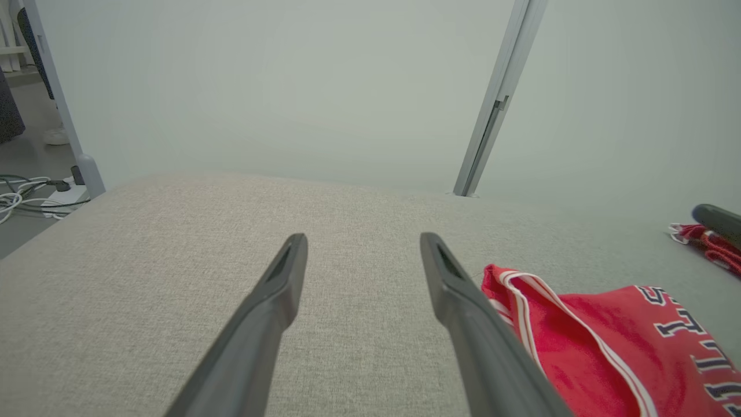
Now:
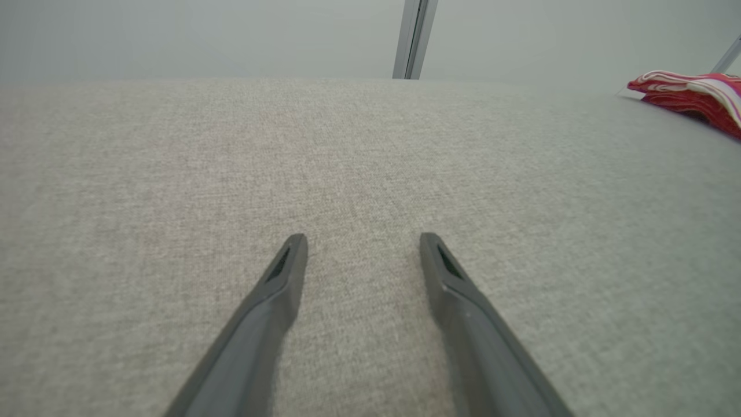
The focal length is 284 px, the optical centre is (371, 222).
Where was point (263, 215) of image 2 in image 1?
[391, 270]
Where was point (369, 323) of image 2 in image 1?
[430, 314]
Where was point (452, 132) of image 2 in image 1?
[480, 244]
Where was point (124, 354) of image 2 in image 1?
[353, 304]
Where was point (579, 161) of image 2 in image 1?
[551, 271]
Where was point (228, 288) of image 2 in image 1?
[381, 293]
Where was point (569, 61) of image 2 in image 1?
[606, 188]
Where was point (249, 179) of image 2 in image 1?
[383, 254]
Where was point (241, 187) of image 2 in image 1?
[381, 257]
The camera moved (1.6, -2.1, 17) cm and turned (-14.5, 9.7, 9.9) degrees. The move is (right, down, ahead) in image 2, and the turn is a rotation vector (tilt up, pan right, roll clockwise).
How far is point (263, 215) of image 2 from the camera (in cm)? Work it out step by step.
Match in image 1: (391, 270)
Lens distortion: small
Without the rotation = (391, 270) rotated by (14.5, -9.7, -9.9) degrees = (345, 198)
Disparity in x = 345 - 263 = 82 px
Pixels from centre = 345 - 371 = -26 px
Depth = (focal length · move right - pixels from centre · move ahead) / disparity = (284 · 1.6 - (-26) · 17) / 82 = (454.4 - (-442)) / 82 = 896.4 / 82 = 10.9 cm
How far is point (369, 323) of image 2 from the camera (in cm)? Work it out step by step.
Match in image 1: (430, 314)
Lens distortion: small
Without the rotation = (430, 314) rotated by (14.5, -9.7, -9.9) degrees = (388, 232)
Disparity in y = 232 - 323 = -91 px
Pixels from centre = 232 - 222 = 10 px
Depth = (focal length · move down - pixels from centre · move ahead) / disparity = (284 · (-2.1) - 10 · 17) / (-91) = (-596.4 - 170) / (-91) = -766.4 / (-91) = 8.4 cm
